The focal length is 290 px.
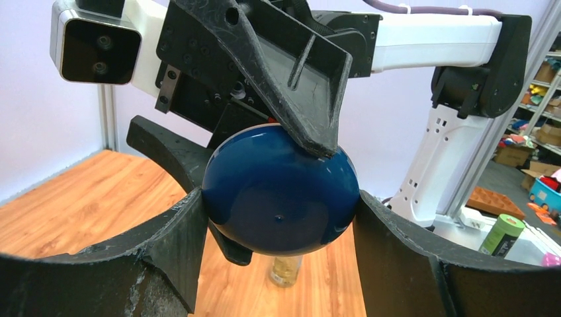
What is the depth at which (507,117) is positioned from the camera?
66.6 centimetres

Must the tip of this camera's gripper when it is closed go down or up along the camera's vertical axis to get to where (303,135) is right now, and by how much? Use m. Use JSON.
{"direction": "up", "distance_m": 0.027}

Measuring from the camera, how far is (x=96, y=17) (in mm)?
163

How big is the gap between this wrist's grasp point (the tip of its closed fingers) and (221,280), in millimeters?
392

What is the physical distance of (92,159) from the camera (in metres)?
0.741

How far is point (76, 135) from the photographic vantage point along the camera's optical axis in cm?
71.9

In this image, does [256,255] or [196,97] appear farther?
[256,255]

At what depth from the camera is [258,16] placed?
0.489 ft

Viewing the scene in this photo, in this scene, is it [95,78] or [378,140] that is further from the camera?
[378,140]

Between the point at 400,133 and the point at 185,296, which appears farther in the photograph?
the point at 400,133

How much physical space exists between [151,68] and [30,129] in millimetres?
600

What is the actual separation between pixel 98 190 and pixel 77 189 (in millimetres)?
40

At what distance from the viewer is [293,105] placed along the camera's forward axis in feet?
0.364

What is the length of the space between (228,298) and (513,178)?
14.913ft

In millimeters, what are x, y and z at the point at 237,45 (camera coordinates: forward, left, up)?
(131, 22, 53)

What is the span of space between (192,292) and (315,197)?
0.196 feet

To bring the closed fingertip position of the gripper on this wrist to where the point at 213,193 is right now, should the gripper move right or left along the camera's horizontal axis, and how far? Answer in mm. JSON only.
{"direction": "left", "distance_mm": 29}

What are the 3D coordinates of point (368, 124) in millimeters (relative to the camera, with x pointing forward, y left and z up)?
(760, -219, 98)

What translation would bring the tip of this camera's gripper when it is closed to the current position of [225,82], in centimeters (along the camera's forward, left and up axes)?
(2.7, 3.6, 6.6)

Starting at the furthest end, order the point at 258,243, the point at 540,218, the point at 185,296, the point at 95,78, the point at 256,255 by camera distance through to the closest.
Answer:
1. the point at 540,218
2. the point at 256,255
3. the point at 95,78
4. the point at 258,243
5. the point at 185,296

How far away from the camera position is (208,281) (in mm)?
473

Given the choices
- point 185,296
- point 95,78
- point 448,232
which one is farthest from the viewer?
point 448,232

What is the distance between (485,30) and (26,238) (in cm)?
74.5

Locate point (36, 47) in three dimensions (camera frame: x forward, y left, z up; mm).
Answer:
(572, 504, 231)

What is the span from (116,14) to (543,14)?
79.2 cm

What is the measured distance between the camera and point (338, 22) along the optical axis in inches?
9.89

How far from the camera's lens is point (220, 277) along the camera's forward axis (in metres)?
0.486
